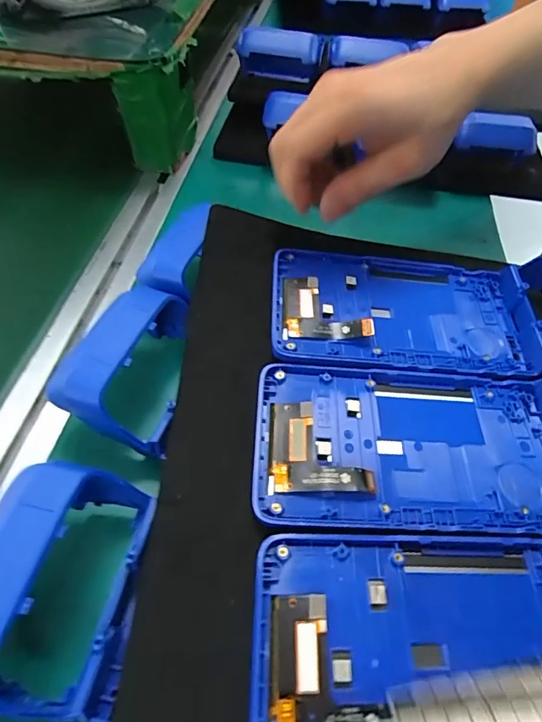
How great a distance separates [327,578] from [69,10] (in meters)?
0.488

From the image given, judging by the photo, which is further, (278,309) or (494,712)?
(278,309)

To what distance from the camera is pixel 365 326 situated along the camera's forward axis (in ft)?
0.851

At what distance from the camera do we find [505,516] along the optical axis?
22.4 cm

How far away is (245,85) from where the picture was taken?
1.446 feet

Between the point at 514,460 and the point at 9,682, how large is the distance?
245mm

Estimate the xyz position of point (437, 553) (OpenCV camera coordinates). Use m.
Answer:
(0.076, 0.084, 0.215)

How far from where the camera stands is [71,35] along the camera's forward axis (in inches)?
13.99

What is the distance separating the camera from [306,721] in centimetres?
18.4

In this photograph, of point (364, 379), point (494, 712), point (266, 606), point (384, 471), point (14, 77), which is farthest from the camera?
point (14, 77)

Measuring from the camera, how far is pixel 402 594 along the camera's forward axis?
206 millimetres

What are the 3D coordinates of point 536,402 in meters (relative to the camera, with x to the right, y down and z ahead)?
(0.155, 0.023, 0.259)

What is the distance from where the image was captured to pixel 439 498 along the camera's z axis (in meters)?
0.226

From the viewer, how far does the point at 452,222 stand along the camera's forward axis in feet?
1.332

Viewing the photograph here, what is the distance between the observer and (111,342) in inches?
9.90

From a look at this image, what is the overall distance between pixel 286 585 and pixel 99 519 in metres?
0.110

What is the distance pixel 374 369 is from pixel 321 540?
0.091 m

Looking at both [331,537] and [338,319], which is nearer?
[331,537]

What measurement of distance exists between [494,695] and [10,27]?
51.9 centimetres

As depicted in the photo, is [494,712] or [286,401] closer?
[494,712]

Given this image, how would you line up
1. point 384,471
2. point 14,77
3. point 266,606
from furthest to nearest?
point 14,77
point 384,471
point 266,606

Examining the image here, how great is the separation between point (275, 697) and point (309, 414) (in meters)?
0.109

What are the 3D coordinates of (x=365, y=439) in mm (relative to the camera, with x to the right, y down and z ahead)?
(50, 38, 239)
